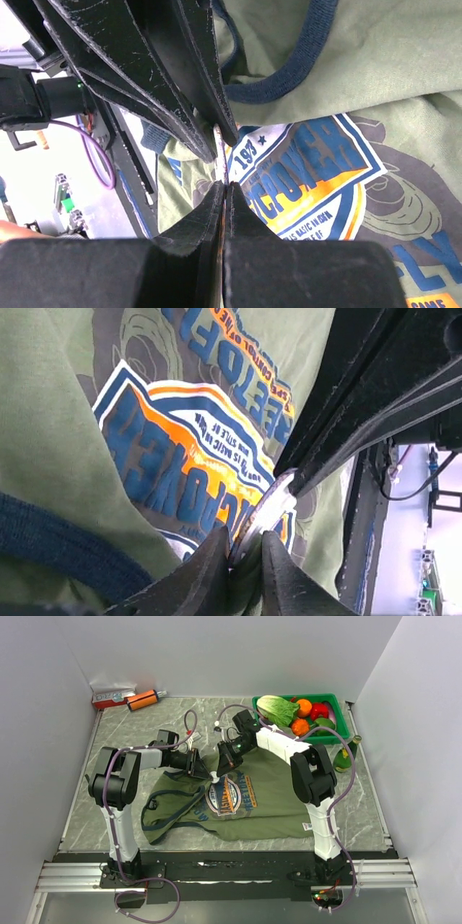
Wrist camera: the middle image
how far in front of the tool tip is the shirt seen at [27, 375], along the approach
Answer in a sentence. The forward distance from the fingertips along the gripper's axis to the shirt seen at [27, 375] is 1.8 cm.
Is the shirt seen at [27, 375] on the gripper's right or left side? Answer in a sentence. Relative to my fingers, the shirt seen at [27, 375] is on my left.
